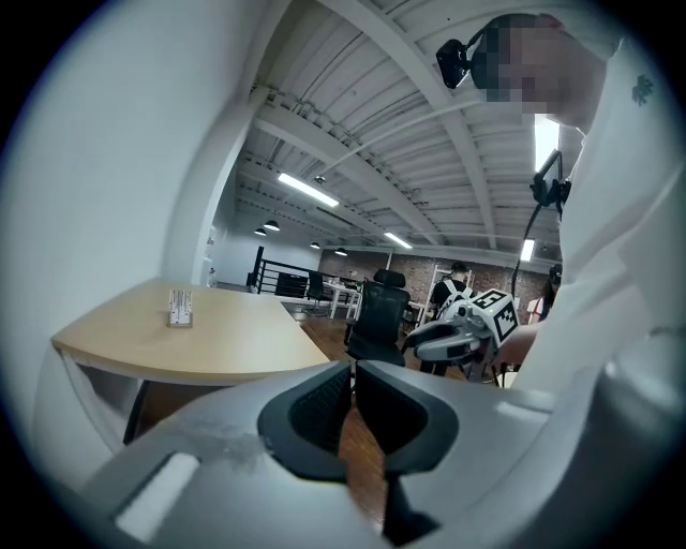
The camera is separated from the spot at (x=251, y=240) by 3.9 m.
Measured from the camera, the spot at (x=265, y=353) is 0.5 m away.
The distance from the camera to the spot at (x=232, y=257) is 3.8 m.
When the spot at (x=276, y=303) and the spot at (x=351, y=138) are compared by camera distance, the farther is the spot at (x=351, y=138).
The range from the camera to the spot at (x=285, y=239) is 4.3 m.
